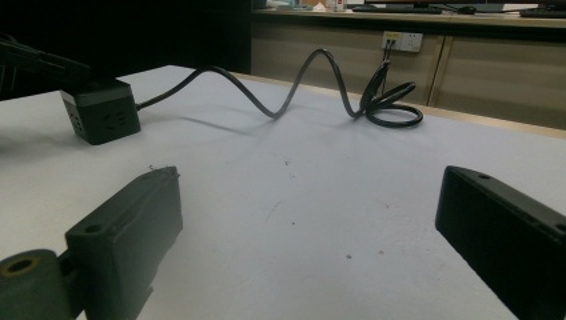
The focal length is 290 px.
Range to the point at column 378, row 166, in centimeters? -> 28.1 centimeters
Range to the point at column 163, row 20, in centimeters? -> 102.1 centimeters
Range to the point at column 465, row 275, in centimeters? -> 17.1 centimeters
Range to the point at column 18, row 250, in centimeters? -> 18.8 centimeters
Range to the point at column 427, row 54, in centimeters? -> 131.5 centimeters
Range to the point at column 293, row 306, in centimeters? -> 15.6 centimeters
